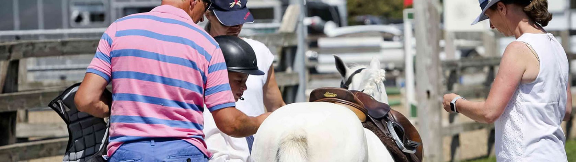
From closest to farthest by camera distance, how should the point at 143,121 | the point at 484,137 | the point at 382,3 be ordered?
1. the point at 143,121
2. the point at 484,137
3. the point at 382,3

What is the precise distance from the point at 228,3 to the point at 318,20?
135 ft

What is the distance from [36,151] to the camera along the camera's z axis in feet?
30.1

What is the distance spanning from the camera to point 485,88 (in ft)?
52.1

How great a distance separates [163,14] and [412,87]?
12698 mm

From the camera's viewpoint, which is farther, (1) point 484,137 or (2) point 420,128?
(1) point 484,137

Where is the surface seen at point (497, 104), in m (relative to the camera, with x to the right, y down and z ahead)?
(0.81, 0.09, 5.35)

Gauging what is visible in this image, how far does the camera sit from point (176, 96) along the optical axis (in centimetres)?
488

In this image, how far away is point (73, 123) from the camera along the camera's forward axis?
540cm

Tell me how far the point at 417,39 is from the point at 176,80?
9168mm

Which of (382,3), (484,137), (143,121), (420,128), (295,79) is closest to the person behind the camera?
(143,121)

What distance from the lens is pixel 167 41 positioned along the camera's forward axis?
483 centimetres

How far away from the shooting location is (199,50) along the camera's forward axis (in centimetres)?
491

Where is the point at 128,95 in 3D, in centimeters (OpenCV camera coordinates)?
(-56, 5, 486)

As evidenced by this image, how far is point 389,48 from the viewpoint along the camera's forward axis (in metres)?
33.9

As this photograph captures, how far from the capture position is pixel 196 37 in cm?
493

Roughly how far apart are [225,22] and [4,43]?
2886 millimetres

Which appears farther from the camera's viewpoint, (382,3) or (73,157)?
(382,3)

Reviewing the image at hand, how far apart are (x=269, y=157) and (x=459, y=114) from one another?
12.3 meters

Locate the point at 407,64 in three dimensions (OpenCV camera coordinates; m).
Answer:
(1.55, -0.21, 17.87)

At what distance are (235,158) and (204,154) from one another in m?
1.14

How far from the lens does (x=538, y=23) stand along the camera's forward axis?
5587 millimetres

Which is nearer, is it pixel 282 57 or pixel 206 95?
pixel 206 95
